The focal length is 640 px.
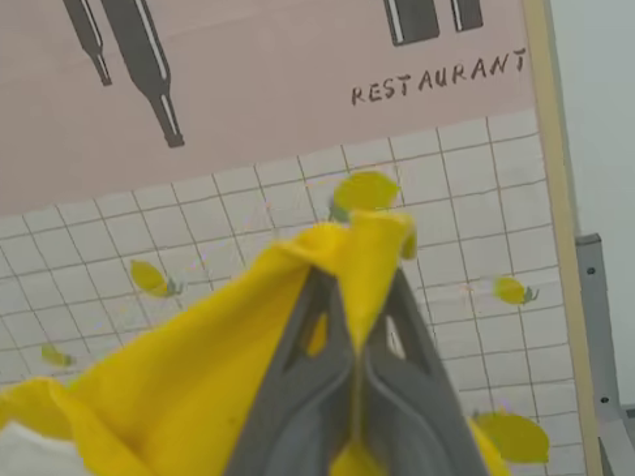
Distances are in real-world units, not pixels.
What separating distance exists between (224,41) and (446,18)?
21.5 cm

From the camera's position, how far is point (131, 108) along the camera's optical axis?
2.219ft

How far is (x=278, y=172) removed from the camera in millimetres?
683

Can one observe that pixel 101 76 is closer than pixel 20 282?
Yes

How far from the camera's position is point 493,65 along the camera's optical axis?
1.961 feet

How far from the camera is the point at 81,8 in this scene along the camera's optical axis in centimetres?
63.6

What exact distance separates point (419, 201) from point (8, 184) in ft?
1.53

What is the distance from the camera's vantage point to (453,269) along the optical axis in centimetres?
69.6

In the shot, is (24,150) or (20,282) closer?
(24,150)

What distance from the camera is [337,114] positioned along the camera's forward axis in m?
0.64

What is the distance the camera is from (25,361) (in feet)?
2.82

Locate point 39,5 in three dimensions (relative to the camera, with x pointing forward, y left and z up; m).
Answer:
(0.642, 0.278, 0.234)

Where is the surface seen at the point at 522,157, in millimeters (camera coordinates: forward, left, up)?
(630, -204, 80)

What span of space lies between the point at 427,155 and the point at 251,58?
20.1 cm

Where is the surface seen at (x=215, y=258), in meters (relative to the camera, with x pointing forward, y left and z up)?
(0.741, 0.115, -0.023)

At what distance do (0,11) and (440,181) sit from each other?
1.578 feet

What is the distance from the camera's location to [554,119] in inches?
23.73

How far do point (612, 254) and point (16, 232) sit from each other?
2.467ft

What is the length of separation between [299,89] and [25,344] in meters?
0.50

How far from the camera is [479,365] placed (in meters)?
0.74
